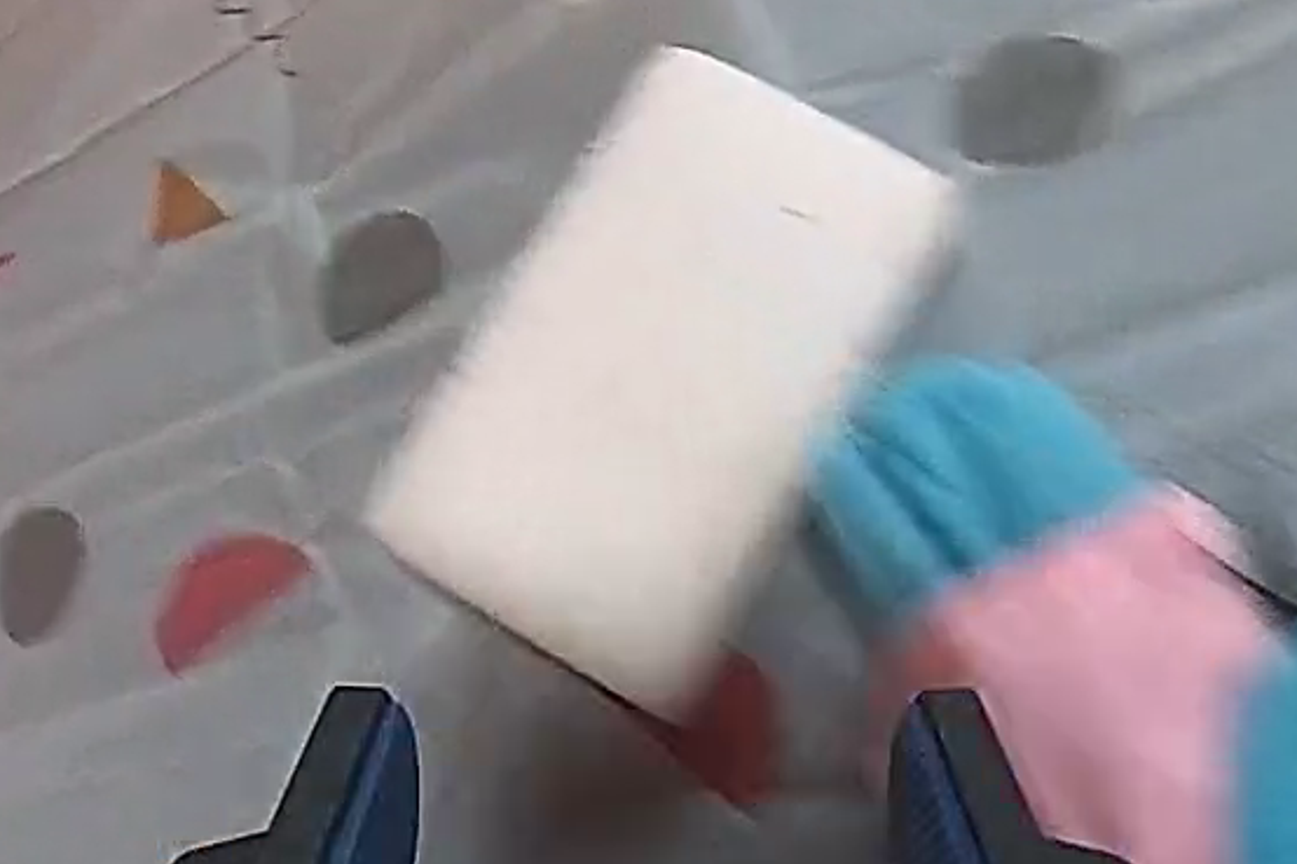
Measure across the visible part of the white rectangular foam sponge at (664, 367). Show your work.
Real size ≈ 9.5 cm
Endpoints: (514, 631), (811, 110)
Apparent size = √((811 − 514)² + (631 − 110)²) = 600 px
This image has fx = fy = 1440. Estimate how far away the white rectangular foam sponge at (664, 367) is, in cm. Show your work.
Depth = focal length × real size / apparent size = 1440 × 9.5 / 600 = 22.8 cm
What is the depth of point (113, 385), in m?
0.316
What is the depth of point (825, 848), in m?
0.201
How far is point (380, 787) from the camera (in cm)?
10.5
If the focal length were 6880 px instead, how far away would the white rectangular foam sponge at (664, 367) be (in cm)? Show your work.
Depth = focal length × real size / apparent size = 6880 × 9.5 / 600 = 108.9 cm
